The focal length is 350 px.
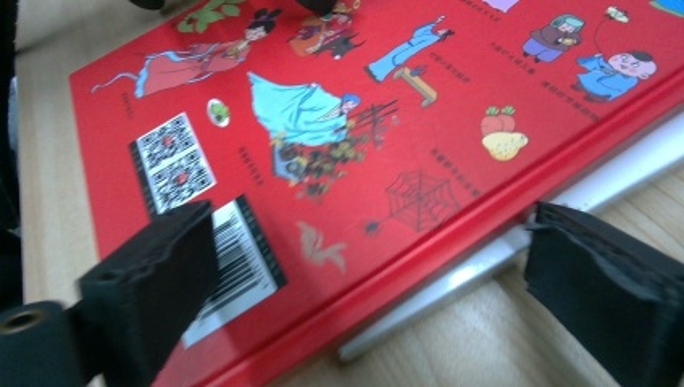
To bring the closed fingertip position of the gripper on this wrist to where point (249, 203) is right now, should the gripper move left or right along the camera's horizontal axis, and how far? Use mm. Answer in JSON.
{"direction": "left", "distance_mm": 37}

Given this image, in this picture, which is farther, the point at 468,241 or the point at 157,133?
the point at 157,133

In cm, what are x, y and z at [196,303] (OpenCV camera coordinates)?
(-3.1, 2.4, 7.5)

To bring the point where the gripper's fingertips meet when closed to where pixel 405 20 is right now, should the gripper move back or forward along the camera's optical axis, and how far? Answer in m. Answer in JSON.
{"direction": "forward", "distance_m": 0.022}

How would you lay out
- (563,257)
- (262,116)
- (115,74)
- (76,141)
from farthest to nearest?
(76,141)
(115,74)
(262,116)
(563,257)

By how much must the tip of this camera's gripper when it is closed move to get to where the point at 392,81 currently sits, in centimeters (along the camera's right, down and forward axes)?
(0.9, -4.5, 0.8)

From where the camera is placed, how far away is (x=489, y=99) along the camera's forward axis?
10.9 centimetres

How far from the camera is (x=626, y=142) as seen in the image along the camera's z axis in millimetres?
99

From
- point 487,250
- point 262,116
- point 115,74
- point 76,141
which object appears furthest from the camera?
point 76,141

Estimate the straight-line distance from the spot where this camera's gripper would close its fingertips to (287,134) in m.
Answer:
0.04

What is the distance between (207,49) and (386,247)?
121mm

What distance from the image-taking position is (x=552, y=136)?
0.10 metres

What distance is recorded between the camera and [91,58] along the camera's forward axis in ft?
0.72

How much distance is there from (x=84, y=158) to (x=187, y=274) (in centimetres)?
9.9

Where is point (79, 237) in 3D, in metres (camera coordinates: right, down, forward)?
(-0.114, 0.020, 0.152)

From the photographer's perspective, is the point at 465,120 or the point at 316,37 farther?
the point at 316,37

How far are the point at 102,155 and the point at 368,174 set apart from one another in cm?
10.5

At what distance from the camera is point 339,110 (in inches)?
4.68

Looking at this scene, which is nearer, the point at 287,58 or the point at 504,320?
the point at 504,320

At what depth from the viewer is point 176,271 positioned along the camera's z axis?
6.7cm

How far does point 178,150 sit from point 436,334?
0.11 m

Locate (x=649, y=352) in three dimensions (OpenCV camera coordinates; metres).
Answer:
(0.048, 0.025, 0.055)

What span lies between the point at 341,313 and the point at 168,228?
0.04 metres

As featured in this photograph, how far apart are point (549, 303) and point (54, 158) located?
8.89 inches

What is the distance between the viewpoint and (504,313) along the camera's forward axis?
108mm

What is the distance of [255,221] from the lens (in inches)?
4.12

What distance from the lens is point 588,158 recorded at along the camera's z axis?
0.312 ft
